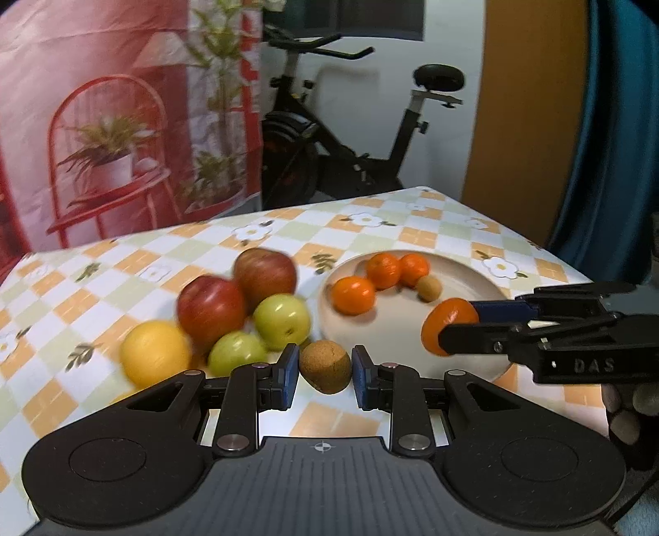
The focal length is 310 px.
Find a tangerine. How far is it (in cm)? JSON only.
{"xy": [447, 319], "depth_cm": 18.3}
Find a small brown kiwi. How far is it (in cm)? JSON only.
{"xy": [325, 365], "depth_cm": 14.5}
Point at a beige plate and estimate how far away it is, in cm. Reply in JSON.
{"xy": [466, 272], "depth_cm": 32.7}
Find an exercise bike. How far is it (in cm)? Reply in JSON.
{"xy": [329, 139], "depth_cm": 124.2}
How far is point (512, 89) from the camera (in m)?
0.60
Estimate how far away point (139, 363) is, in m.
0.18
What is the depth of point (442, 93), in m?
1.02
